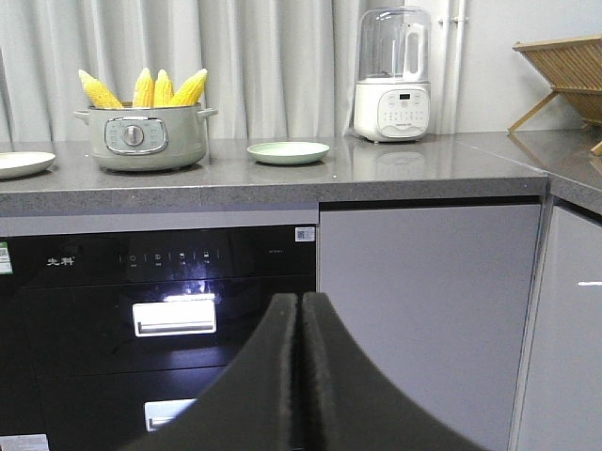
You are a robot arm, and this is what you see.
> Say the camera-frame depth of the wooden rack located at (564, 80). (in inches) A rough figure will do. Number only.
52
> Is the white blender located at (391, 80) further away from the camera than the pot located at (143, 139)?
yes
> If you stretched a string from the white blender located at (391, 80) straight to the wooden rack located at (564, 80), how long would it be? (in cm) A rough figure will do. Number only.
50
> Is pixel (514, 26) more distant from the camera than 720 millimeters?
yes
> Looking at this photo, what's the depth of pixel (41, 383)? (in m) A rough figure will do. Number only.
0.97
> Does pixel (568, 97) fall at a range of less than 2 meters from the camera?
yes
